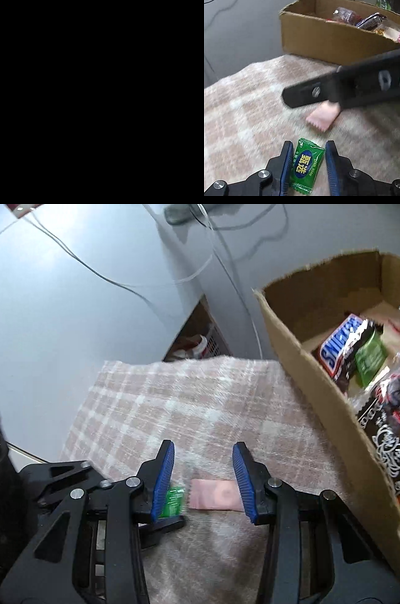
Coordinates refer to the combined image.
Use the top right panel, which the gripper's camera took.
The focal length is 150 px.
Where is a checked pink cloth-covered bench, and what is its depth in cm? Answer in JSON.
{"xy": [214, 130], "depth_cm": 12.7}
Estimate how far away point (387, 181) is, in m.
0.108
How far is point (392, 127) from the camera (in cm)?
14.3
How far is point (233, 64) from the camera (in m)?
0.554
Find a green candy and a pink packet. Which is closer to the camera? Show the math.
Green candy: pixel (306, 165), depth ≈ 11.2 cm
Pink packet: pixel (323, 116), depth ≈ 14.5 cm
Compare the depths: 11.2 < 14.5
Answer: green candy
